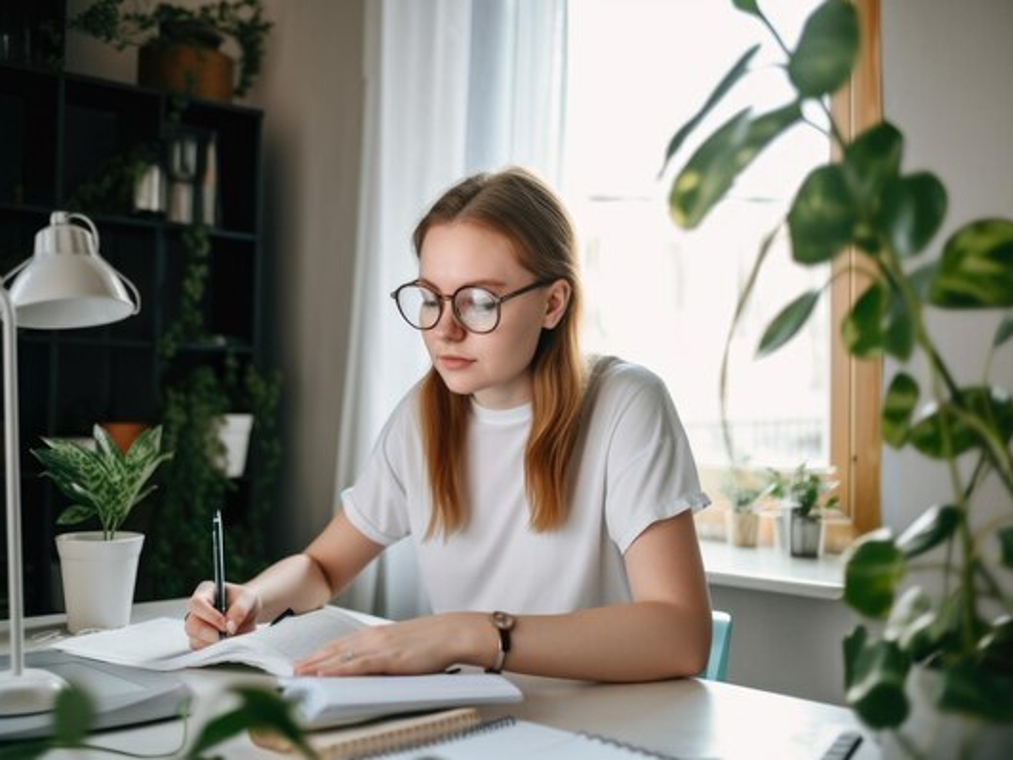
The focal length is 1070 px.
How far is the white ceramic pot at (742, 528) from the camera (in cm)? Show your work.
Opposite edges: (742, 507), (742, 548)
Real size ~ 10.8 cm
Apparent size = 548 - 507 = 41 px
Distance from the camera = focal length * real size / apparent size = 1070 * 10.8 / 41 = 281.9 cm
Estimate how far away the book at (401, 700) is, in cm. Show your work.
Opposite edges: (285, 698), (522, 693)
Real size ~ 24.4 cm
Apparent size = sqrt((522 - 285)**2 + (698 - 693)**2) = 237 px
Distance from the camera = focal length * real size / apparent size = 1070 * 24.4 / 237 = 110.2 cm
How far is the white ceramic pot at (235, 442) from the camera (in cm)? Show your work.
Opposite edges: (238, 413), (226, 477)
Real size ~ 19.9 cm
Apparent size = sqrt((238 - 226)**2 + (477 - 413)**2) = 65 px
Distance from the camera = focal length * real size / apparent size = 1070 * 19.9 / 65 = 327.6 cm
